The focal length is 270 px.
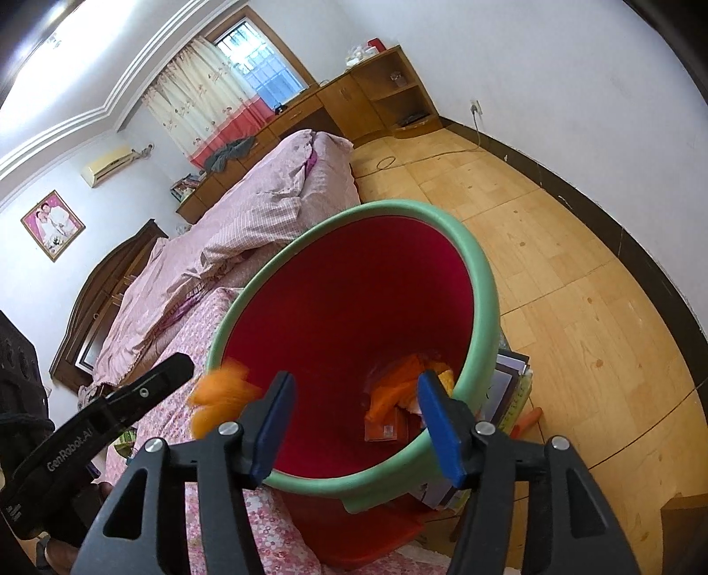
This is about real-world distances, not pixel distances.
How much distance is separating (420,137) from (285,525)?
243.0cm

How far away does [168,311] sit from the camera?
913 mm

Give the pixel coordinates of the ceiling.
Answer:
[58,53]

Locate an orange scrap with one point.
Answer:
(221,393)

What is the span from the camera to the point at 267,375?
0.274 meters

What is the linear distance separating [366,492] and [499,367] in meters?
0.287

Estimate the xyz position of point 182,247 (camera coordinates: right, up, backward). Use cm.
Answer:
(-132.9, 46.2, -176.1)

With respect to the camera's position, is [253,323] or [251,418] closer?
[251,418]

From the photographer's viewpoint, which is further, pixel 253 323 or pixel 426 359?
pixel 426 359

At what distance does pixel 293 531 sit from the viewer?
13.2cm

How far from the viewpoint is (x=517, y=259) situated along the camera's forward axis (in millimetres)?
792

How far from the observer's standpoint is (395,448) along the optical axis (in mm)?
318

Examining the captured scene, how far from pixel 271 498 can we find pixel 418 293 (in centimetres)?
24.6

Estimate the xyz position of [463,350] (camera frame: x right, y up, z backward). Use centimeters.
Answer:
(13.3, -5.3, -31.5)

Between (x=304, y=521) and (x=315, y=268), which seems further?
(x=315, y=268)

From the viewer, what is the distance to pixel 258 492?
0.499ft

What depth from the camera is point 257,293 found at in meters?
0.277

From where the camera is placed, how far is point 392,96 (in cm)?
186.4

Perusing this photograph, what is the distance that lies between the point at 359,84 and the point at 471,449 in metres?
2.664
